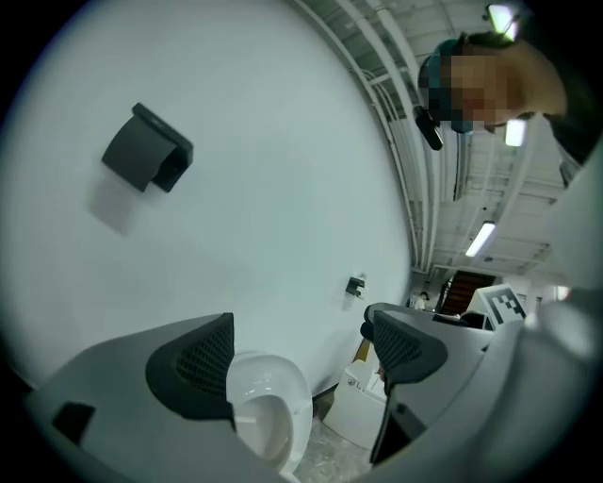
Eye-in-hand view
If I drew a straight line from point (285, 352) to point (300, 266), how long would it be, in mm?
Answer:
439 millimetres
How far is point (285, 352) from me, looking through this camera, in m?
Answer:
0.587 metres
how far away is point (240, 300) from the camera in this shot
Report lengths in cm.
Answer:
42.7 centimetres
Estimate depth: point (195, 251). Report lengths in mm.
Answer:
326 millimetres
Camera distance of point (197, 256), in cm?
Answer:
33.0 centimetres
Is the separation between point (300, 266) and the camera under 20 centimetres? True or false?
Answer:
False
